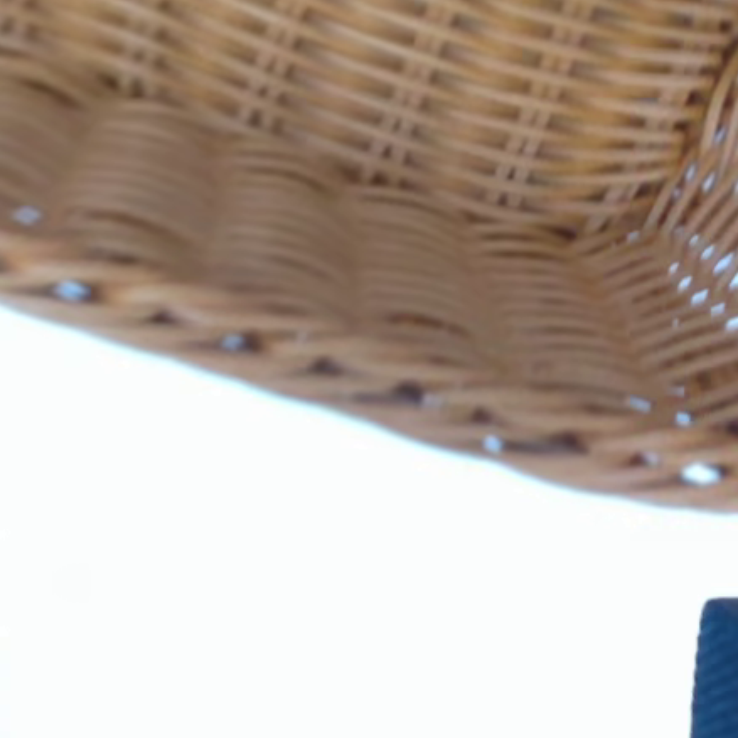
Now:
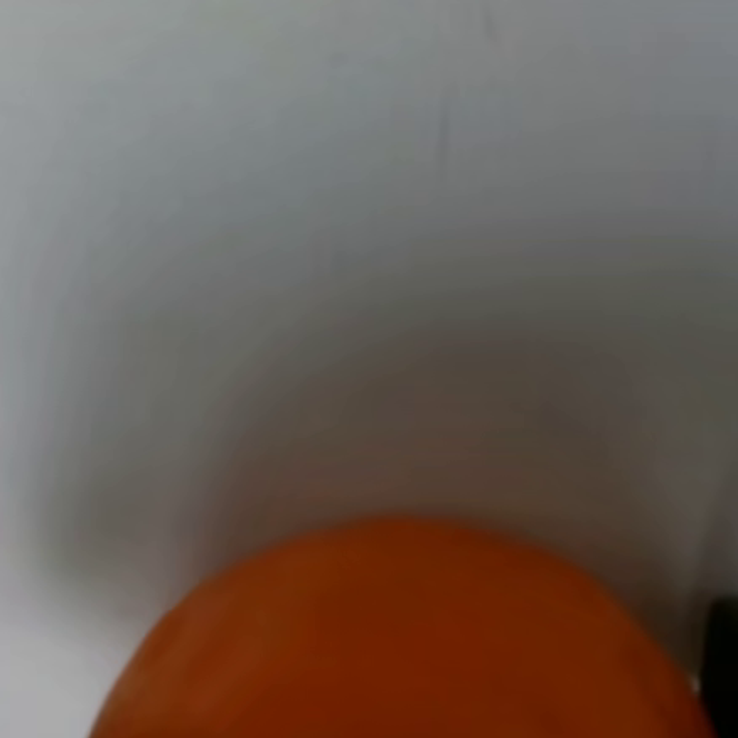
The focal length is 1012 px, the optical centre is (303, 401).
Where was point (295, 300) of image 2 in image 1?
out of view
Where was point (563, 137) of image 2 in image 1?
out of view
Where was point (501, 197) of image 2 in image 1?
out of view
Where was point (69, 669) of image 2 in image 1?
out of view
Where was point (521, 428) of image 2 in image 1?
out of view
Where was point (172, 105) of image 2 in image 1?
out of view
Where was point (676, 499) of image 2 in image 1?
out of view
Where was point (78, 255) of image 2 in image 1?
out of view
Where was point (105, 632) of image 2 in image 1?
out of view
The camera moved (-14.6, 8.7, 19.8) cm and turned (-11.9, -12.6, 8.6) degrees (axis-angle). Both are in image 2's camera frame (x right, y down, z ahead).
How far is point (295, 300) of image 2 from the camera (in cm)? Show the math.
Match in image 1: out of view, so can't triangulate
Depth by eye ≈ 11.3 cm
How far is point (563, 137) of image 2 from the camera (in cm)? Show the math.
Match in image 1: out of view, so can't triangulate
Depth by eye ≈ 10.1 cm
